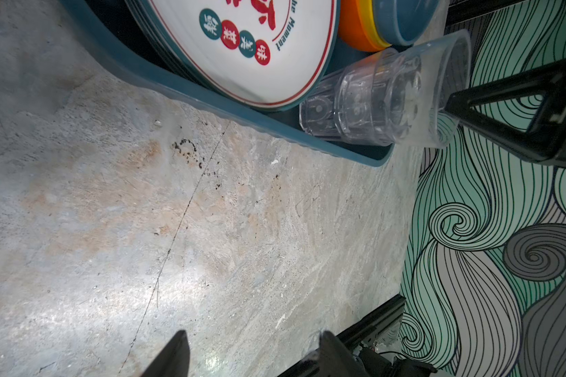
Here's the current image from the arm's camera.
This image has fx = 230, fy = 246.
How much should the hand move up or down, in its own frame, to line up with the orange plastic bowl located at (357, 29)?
138 mm up.
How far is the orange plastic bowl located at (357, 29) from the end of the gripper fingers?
295 mm.
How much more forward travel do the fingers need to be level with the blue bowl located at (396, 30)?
213 mm.
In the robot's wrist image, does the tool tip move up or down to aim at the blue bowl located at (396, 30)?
Up.
